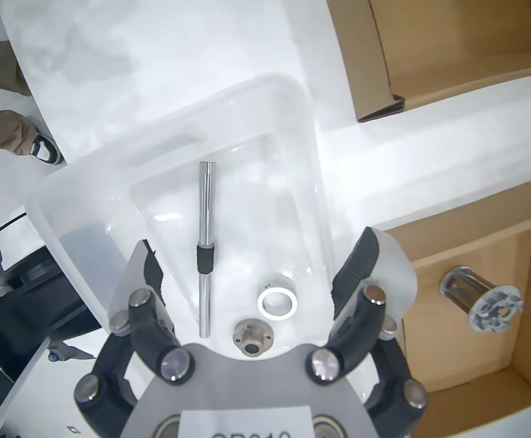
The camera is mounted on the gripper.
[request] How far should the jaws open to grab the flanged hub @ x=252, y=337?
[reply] 4.7 centimetres
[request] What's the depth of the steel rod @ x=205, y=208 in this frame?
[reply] 22.5 centimetres
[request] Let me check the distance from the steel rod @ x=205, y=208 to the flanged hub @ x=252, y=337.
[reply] 17.6 centimetres
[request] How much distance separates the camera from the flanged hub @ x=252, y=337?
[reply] 25.5 centimetres
